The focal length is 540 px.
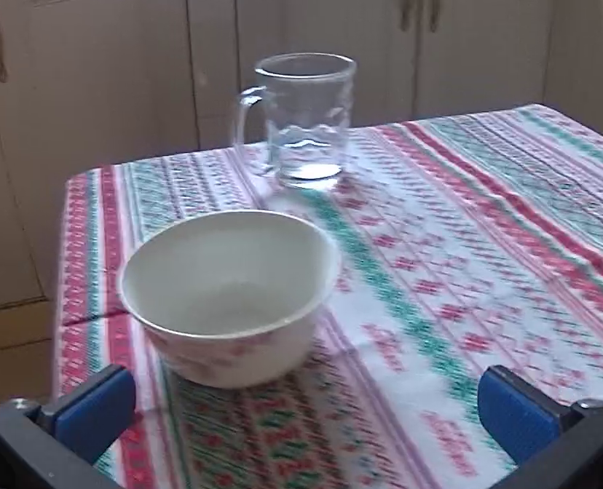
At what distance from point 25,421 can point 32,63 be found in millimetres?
894

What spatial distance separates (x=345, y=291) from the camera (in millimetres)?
322

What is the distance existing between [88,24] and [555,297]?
0.825m

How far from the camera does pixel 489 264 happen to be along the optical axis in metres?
0.340

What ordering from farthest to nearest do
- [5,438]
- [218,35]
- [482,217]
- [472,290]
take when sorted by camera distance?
1. [218,35]
2. [482,217]
3. [472,290]
4. [5,438]

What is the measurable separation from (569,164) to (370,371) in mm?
337

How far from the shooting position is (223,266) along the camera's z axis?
29.9 centimetres

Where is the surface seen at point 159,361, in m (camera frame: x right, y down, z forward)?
(-0.075, 0.061, 0.273)

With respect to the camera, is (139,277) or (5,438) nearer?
(5,438)

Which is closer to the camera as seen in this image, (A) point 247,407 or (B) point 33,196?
(A) point 247,407

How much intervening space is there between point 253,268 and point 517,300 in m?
0.158

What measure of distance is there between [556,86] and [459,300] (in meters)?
1.070

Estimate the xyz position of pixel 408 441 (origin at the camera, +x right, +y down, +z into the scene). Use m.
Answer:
(0.047, 0.087, 0.227)

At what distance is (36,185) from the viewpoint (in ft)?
2.999

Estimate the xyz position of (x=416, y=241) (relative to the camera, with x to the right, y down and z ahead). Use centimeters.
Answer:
(7.9, -0.2, 36.9)

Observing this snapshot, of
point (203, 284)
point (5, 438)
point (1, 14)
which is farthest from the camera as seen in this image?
point (1, 14)

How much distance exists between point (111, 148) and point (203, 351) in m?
0.809

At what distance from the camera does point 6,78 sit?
0.800m

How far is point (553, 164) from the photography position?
18.71 inches

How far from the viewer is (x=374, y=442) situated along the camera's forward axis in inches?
8.95

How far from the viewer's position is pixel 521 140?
52.2cm

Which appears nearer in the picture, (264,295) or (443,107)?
(264,295)

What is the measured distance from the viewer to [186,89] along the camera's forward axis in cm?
93.1
